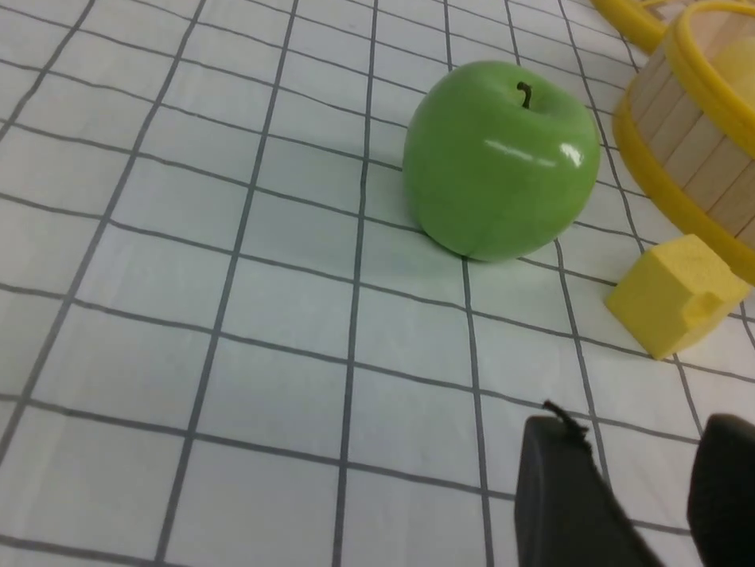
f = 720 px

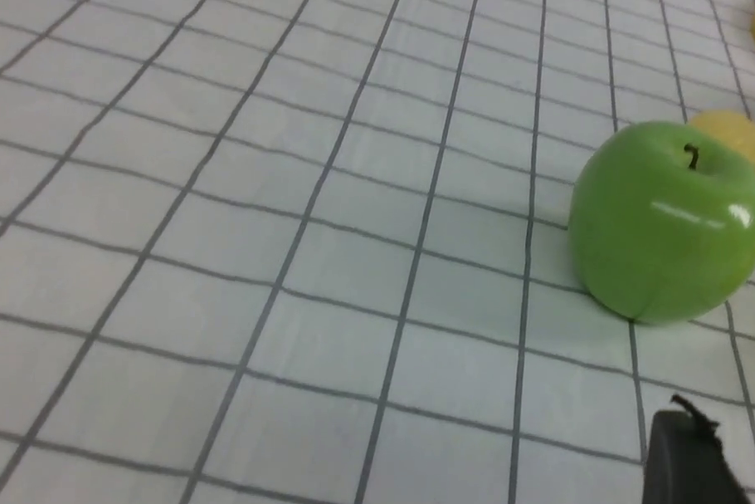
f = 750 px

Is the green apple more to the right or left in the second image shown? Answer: Right.
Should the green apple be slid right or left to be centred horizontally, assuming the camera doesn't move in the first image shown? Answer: Left.
